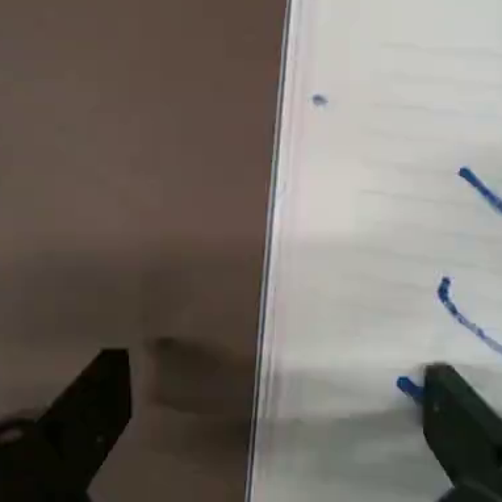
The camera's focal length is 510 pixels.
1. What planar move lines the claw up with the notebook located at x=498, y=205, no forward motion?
right 5.9 centimetres, up 5.0 centimetres
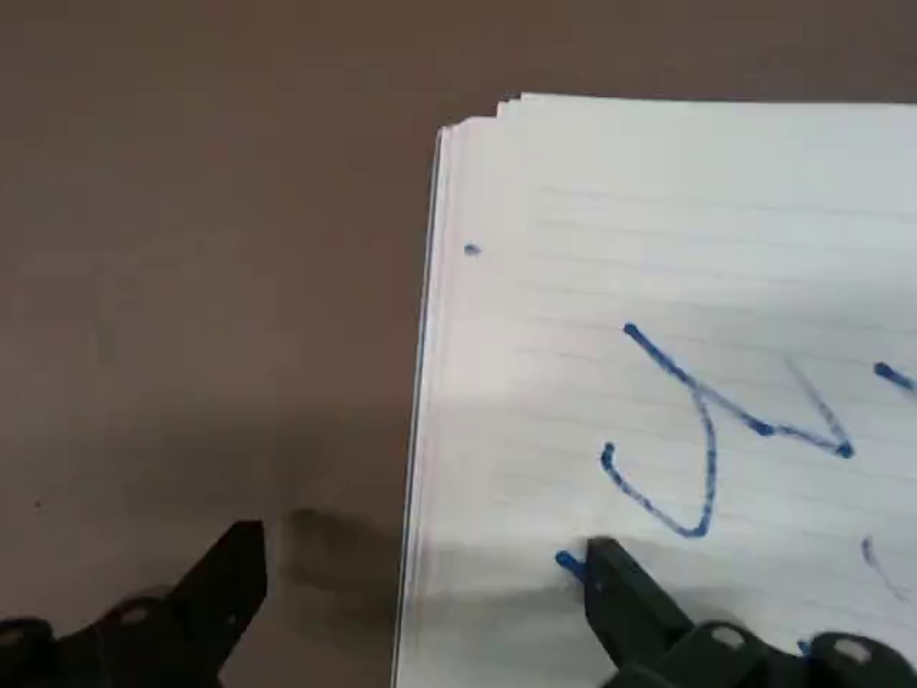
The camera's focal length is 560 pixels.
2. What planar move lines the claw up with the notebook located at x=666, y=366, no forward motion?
right 5.9 centimetres, up 4.9 centimetres
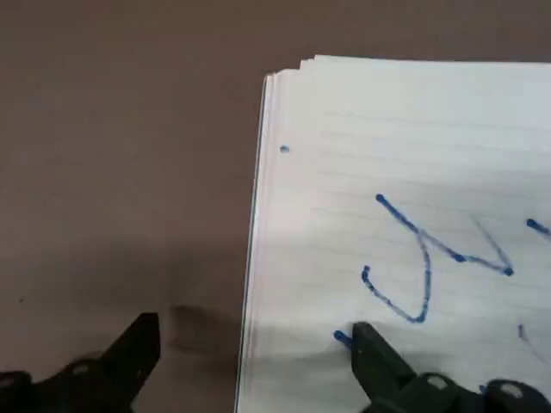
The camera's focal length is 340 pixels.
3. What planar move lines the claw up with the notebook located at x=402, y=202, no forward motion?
right 5.9 centimetres, up 5.6 centimetres
